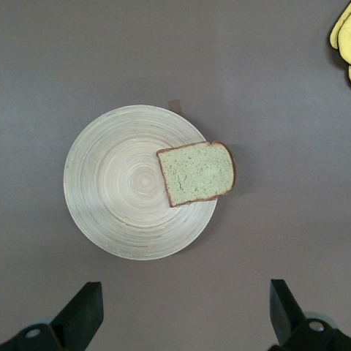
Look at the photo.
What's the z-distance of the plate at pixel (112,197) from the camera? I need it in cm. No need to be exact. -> 57 centimetres
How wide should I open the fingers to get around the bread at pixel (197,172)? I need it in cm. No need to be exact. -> 14 centimetres
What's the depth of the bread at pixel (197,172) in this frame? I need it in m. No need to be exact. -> 0.53 metres
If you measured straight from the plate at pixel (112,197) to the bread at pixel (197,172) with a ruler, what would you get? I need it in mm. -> 187 millimetres
